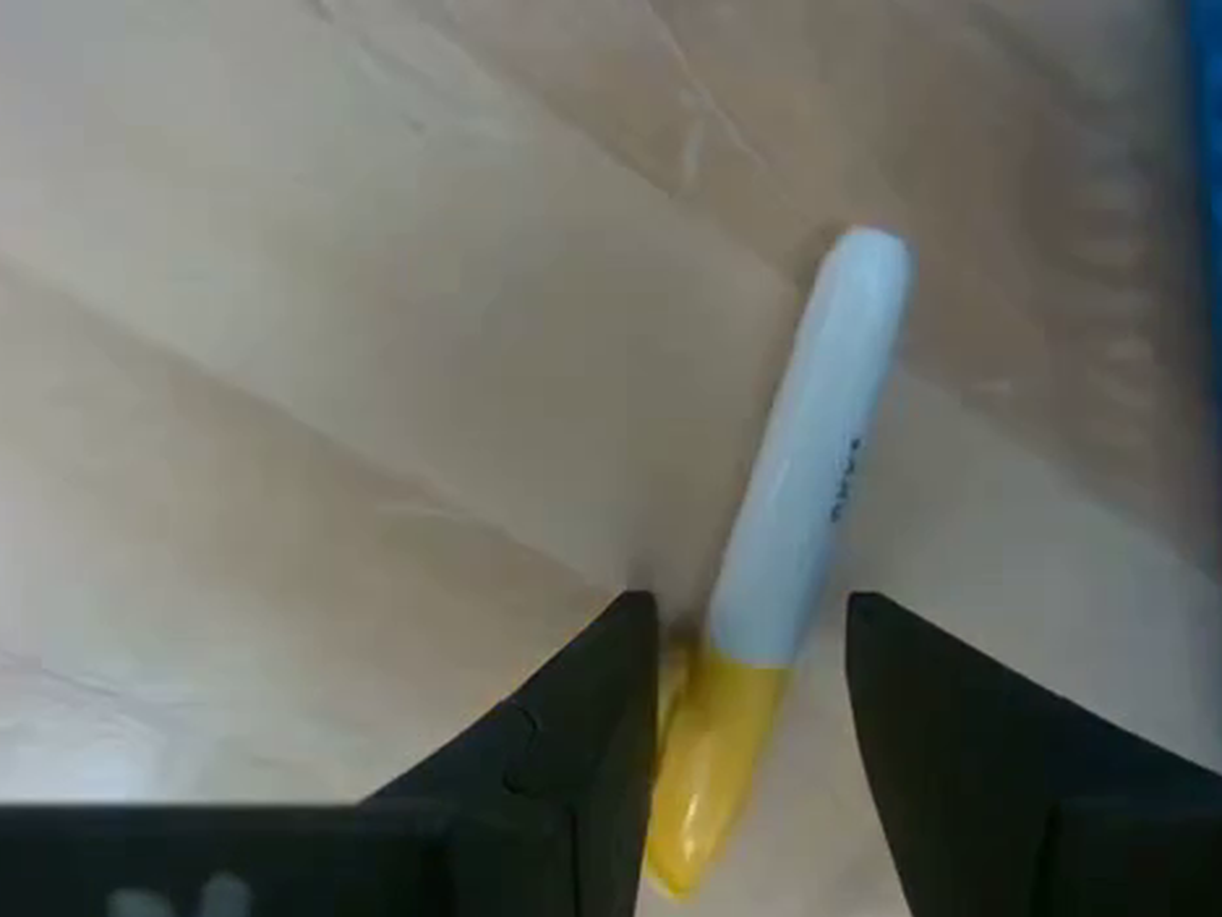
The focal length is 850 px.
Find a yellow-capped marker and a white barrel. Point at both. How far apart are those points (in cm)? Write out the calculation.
Yellow-capped marker: pixel (724, 696), depth ~ 11.0 cm
White barrel: pixel (768, 578), depth ~ 10.5 cm
Gap across the image ~ 1.7 cm
Depth gap = 11.0 - 10.5 = 0.5 cm
Total distance = sqrt(gap across the image**2 + depth gap**2) = sqrt(1.7**2 + 0.5**2) = 1.8 cm
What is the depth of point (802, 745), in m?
0.124
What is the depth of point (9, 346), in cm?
9.3
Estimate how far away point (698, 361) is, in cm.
10.3
